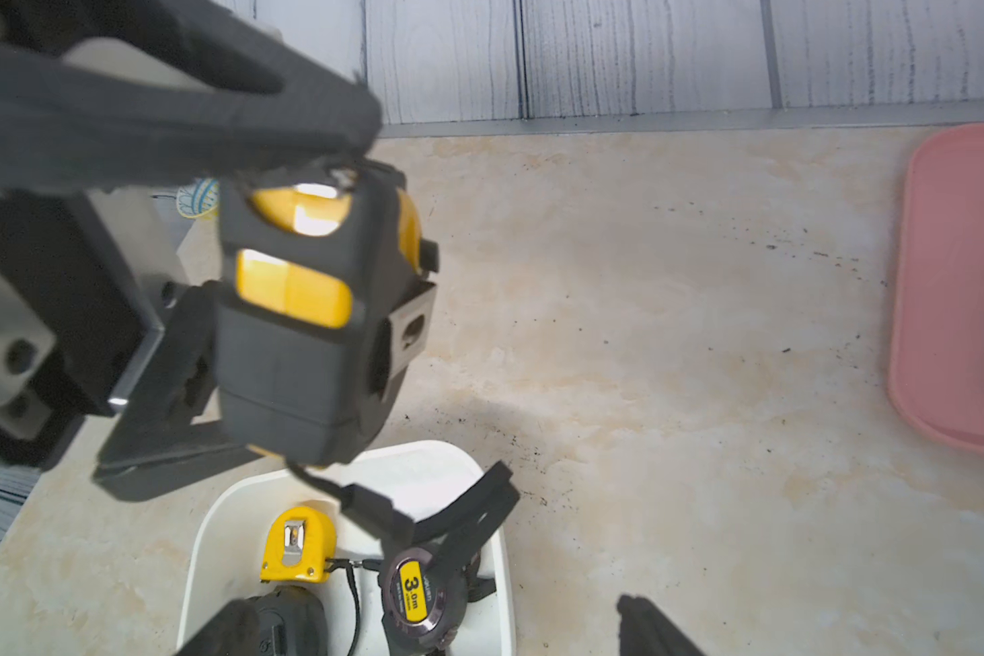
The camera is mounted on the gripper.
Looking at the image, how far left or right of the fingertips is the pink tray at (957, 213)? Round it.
13 inches right

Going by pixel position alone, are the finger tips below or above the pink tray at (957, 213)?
Below

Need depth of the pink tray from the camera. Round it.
Roughly 12 inches

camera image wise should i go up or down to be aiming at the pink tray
Up

